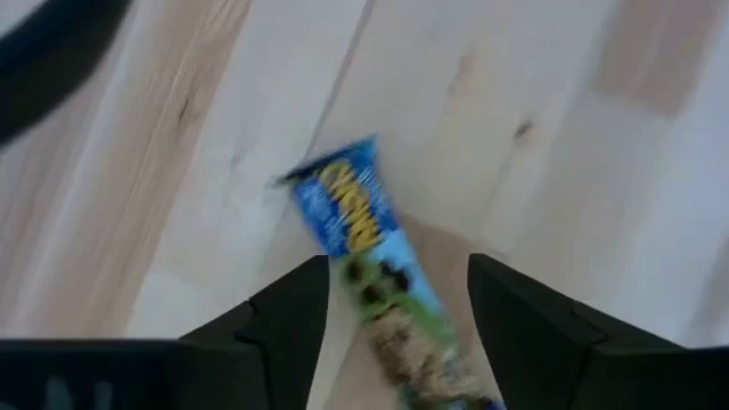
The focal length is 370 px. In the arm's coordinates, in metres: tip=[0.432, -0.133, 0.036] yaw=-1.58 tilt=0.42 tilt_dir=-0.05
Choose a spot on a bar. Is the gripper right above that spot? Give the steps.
Bar: pixel (363, 246)
Spot straight below the gripper: (394, 266)
Error right in the picture ≈ -0.011 m
Error up in the picture ≈ 0.007 m
Picture right, in the arm's axes = (cos(yaw), sin(yaw)) = (cos(-1.58), sin(-1.58)) = (-0.009, -1.000)
Picture up, in the arm's axes = (-sin(yaw), cos(yaw)) = (1.000, -0.009)
Move = error right × picture right + error up × picture up = -0.011 × (-0.009, -1.000) + 0.007 × (1.000, -0.009) = (0.007, 0.011) m
New position = tip + move = (0.432, -0.133) + (0.007, 0.011) = (0.439, -0.122) m
Length of the move = √(0.007² + 0.011²) = 0.013 m
Lined up (within 0.02 m)? 0.013 < 0.02, so yes
